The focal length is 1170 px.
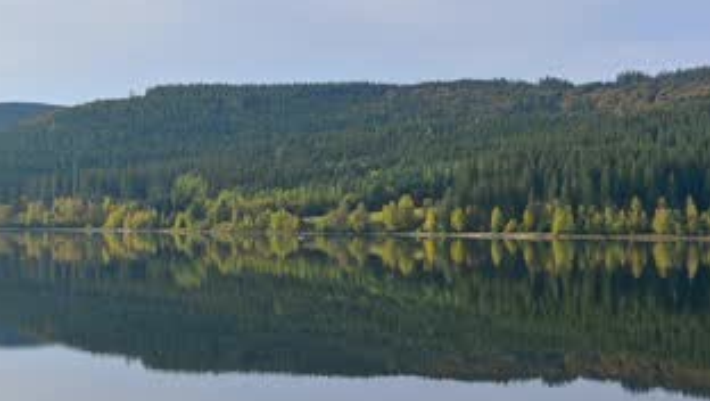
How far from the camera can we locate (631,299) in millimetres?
71659

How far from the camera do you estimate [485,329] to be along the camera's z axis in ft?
194

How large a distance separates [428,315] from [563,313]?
291 inches

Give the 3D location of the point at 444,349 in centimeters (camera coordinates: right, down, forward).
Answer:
(384, 645, 5174)

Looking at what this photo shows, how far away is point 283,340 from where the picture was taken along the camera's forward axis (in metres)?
54.4

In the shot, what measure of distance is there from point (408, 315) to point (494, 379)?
2011cm

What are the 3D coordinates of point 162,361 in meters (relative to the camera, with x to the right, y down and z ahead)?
(-8.01, 6.68, 48.34)

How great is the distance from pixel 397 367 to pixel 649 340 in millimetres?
14314

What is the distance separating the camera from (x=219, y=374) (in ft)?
146

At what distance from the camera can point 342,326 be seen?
59.6 metres

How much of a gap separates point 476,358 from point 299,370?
7.95 metres

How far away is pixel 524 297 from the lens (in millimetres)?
73507

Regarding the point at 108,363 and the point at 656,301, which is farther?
the point at 656,301

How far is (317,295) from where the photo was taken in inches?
3004

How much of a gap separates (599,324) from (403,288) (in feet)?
72.1

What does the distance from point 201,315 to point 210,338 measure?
9.82 metres

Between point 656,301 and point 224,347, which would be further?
point 656,301

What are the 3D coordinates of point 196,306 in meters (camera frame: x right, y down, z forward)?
(-9.42, 6.30, 69.18)

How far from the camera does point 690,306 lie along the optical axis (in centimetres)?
6788

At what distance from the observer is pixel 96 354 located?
166 ft
